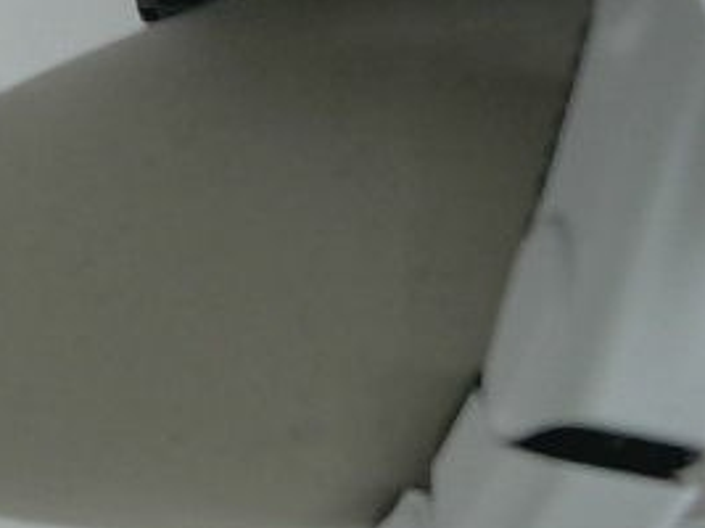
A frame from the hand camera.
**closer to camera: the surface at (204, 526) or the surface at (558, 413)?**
the surface at (558, 413)

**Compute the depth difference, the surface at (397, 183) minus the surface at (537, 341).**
21 mm

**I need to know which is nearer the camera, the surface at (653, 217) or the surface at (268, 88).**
the surface at (653, 217)

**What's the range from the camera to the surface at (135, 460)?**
123 mm

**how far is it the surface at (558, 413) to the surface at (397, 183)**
30 mm

